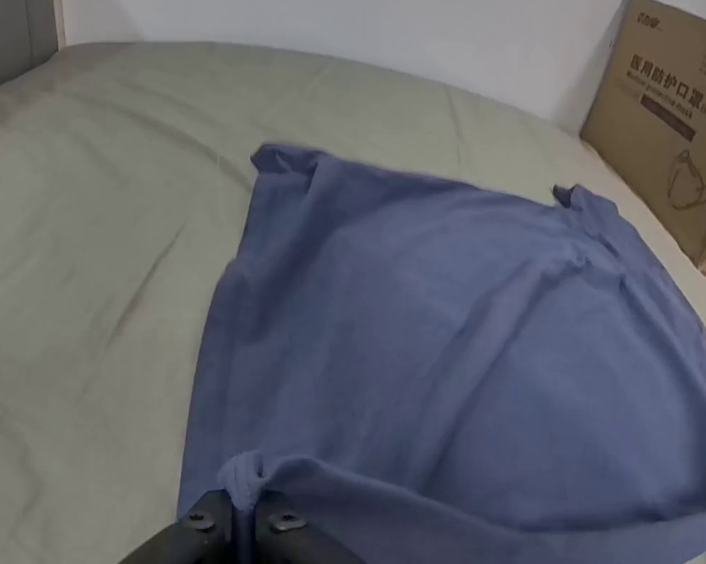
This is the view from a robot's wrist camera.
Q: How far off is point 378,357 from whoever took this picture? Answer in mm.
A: It's about 266 mm away.
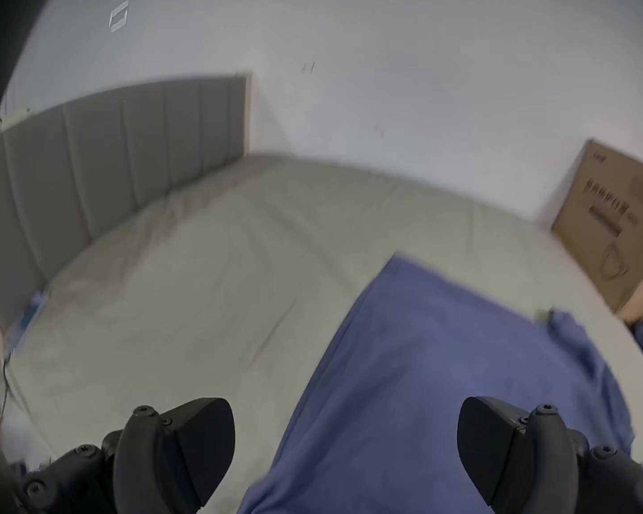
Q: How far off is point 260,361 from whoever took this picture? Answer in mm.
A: It's about 288 mm away.
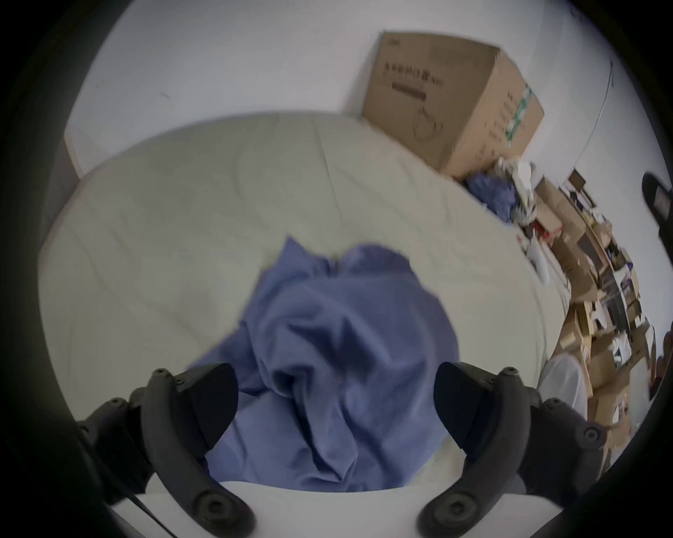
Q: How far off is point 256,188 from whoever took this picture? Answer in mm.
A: It's about 313 mm away.
